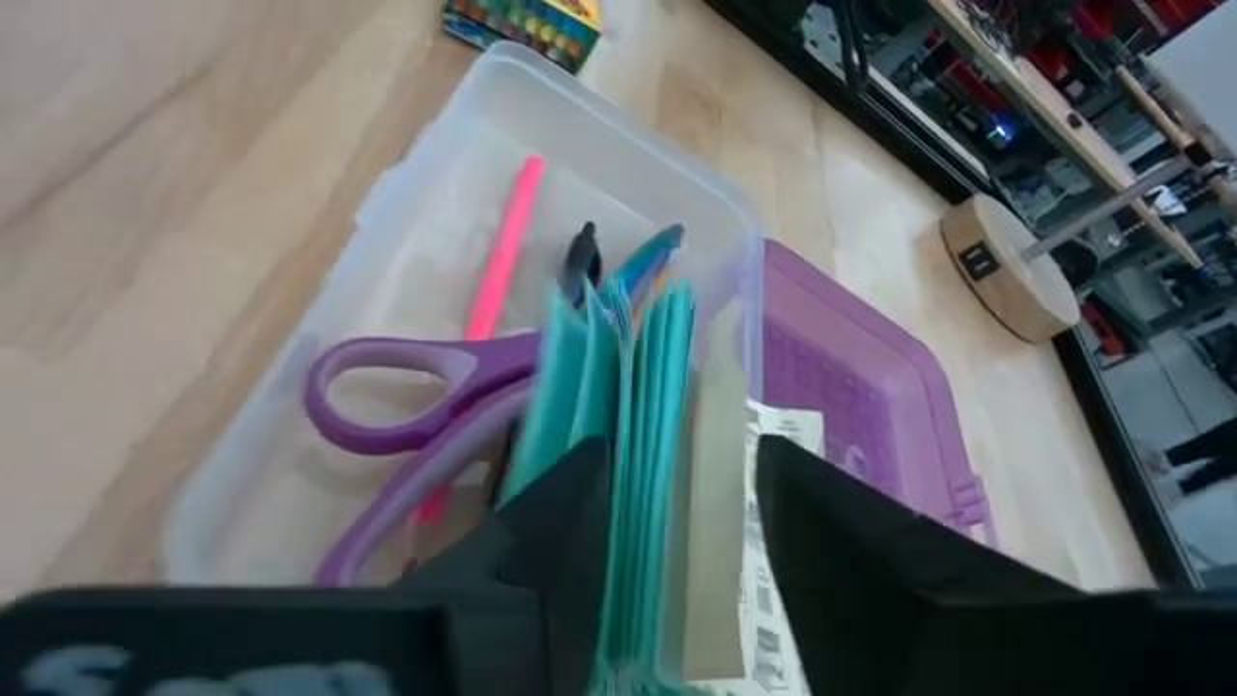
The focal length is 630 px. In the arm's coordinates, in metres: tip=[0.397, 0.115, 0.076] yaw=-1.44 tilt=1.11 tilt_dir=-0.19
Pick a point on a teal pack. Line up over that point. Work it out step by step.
Teal pack: at (638, 435)
Where the gripper would land: (658, 473)
Error right in the picture: about -0.003 m
Error up in the picture: about 0.007 m
Picture right, in the arm's axes = (cos(yaw), sin(yaw)) = (cos(-1.44), sin(-1.44)) = (0.130, -0.991)
Picture up, in the arm's axes = (-sin(yaw), cos(yaw)) = (0.991, 0.130)
Move = error right * picture right + error up * picture up = -0.003 * (0.130, -0.991) + 0.007 * (0.991, 0.130) = (0.007, 0.004) m
New position = tip + move = (0.397, 0.115) + (0.007, 0.004) = (0.404, 0.119) m
Distance to move = sqrt(0.007^2 + 0.004^2) = 0.008 m
Lined up already (within 0.02 m)? 0.008 < 0.02, so yes
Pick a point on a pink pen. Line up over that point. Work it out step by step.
Pink pen: at (507, 244)
Where the gripper would land: (658, 473)
Error right in the picture: about -0.013 m
Error up in the picture: about 0.118 m
Picture right, in the arm's axes = (cos(yaw), sin(yaw)) = (cos(-1.44), sin(-1.44)) = (0.130, -0.991)
Picture up, in the arm's axes = (-sin(yaw), cos(yaw)) = (0.991, 0.130)
Move = error right * picture right + error up * picture up = -0.013 * (0.130, -0.991) + 0.118 * (0.991, 0.130) = (0.115, 0.028) m
New position = tip + move = (0.397, 0.115) + (0.115, 0.028) = (0.512, 0.143) m
Distance to move = sqrt(0.115^2 + 0.028^2) = 0.118 m
Lined up already (within 0.02 m)? 0.118 >= 0.02, so no
